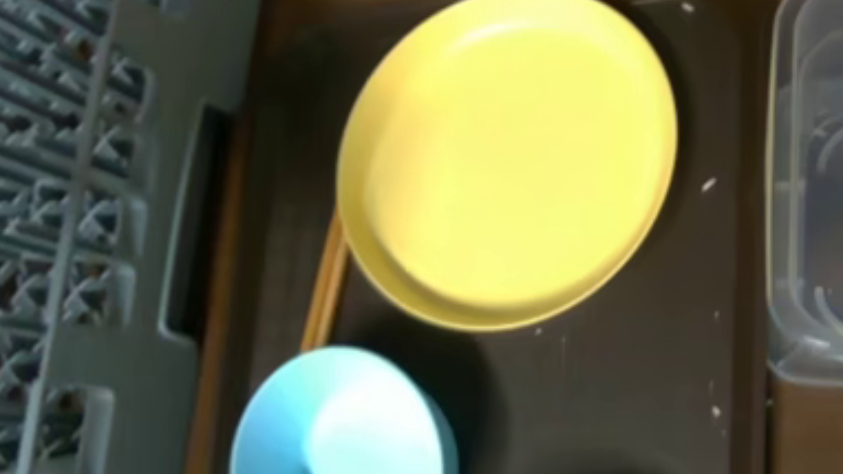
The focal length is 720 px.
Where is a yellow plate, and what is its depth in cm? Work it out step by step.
Pixel: (508, 148)
Opposite edges: (377, 287), (635, 29)
Size in pixels = √((635 − 377)² + (287 − 29)²) = 365 px
Physical size ≈ 18.4 cm
Distance from the camera = focal length × physical size ÷ size in pixels = 720 × 18.4 ÷ 365 = 36.3 cm
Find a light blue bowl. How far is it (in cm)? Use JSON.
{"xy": [340, 448], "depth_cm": 39.2}
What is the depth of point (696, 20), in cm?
35.8
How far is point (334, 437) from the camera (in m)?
0.394
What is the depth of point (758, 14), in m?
0.346
